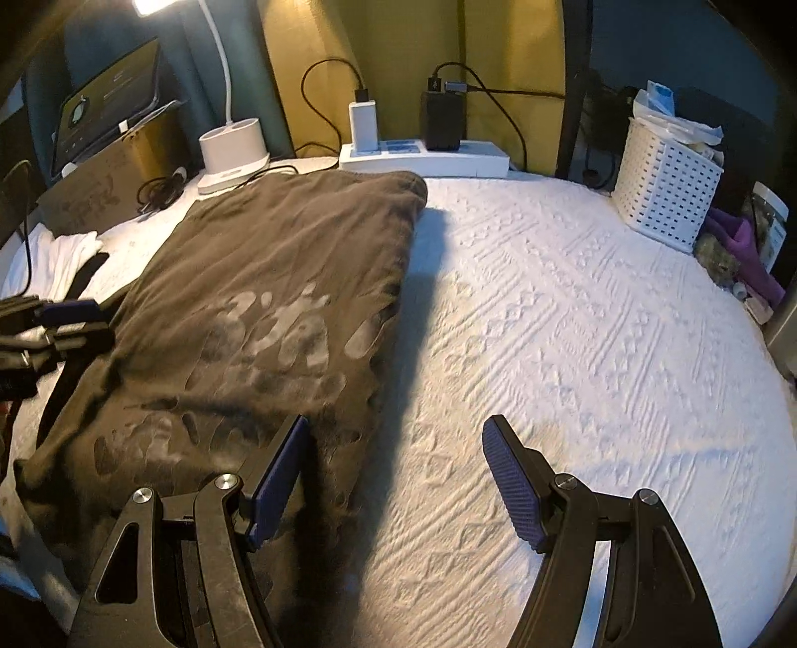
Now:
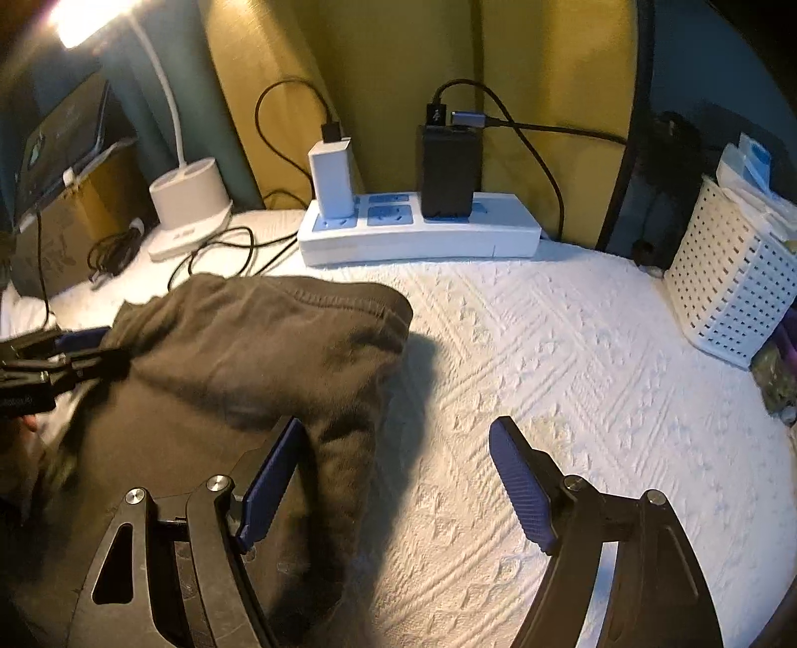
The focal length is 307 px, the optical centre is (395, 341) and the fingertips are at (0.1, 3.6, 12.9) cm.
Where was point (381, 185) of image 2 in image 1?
[395, 134]
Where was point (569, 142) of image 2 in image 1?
[525, 100]
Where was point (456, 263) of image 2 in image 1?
[450, 180]
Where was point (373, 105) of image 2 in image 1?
[390, 79]
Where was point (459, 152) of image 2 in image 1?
[449, 106]
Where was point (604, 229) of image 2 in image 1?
[560, 164]
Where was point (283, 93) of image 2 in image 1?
[326, 68]
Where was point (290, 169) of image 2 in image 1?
[324, 125]
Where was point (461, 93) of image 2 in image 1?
[451, 71]
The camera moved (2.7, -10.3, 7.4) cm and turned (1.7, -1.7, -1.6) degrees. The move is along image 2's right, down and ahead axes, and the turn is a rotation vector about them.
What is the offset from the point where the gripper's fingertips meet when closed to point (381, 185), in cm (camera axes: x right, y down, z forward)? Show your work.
Same point in image 1: (395, 134)
Lens distortion: too large to triangulate
Depth ≈ 24.8 cm
Right of the camera ≈ -1.2 cm
Down from the camera ≈ -13.8 cm
From the fingertips = (right, down, depth) - fingertips = (-1.2, -13.8, 24.8) - (0.1, 3.6, 12.9) = (-1.3, -17.4, 11.9) cm
Between the fingers? no
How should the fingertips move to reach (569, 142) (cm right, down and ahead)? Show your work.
Same point in image 1: (525, 100)
Lens distortion: too large to triangulate
Depth ≈ 16.1 cm
Right of the camera ≈ 12.6 cm
Down from the camera ≈ -14.4 cm
From the fingertips = (right, down, depth) - fingertips = (12.6, -14.4, 16.1) - (0.1, 3.6, 12.9) = (12.5, -18.0, 3.2) cm
Between the fingers? no
